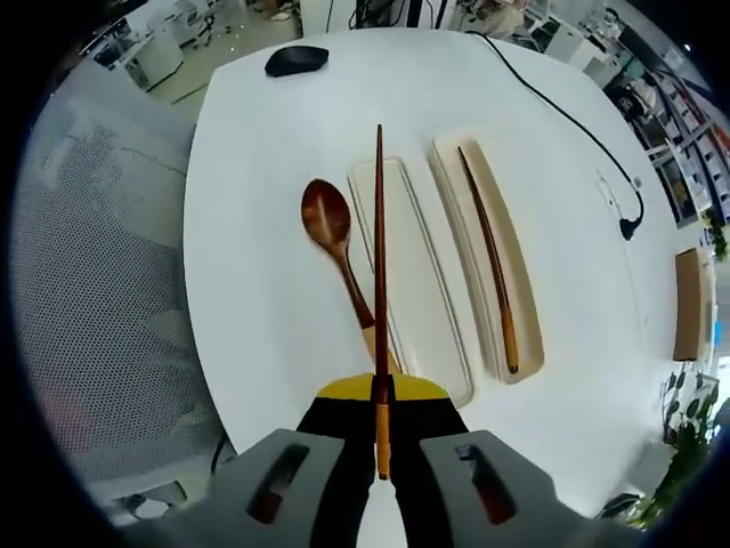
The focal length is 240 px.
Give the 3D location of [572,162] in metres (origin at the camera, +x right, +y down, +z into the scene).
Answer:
(0.305, -0.163, 0.258)

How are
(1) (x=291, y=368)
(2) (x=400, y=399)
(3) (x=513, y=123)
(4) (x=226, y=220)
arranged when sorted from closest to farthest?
(2) (x=400, y=399)
(1) (x=291, y=368)
(4) (x=226, y=220)
(3) (x=513, y=123)

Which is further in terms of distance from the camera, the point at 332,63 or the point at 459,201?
the point at 332,63

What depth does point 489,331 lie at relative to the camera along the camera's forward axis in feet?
0.61

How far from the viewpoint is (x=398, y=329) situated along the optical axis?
0.19 meters

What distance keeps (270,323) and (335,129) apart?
0.21 metres

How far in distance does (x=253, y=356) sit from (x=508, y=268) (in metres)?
0.24

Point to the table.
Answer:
(262, 172)

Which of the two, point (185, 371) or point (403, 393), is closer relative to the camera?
point (403, 393)

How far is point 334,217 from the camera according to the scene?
0.20 m

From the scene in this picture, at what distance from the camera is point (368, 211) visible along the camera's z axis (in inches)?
8.37

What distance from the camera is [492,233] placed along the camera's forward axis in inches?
8.09

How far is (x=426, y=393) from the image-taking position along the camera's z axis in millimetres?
89

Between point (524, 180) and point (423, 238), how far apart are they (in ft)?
0.52

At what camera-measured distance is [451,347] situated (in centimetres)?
19.1

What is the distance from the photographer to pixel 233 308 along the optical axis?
18.8 centimetres

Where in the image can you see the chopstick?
(378,263)

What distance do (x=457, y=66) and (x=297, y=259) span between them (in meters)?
0.40

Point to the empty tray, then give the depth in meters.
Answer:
[413,284], 0.201 meters

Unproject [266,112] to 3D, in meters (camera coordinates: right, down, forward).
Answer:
(-0.142, -0.199, 0.240)
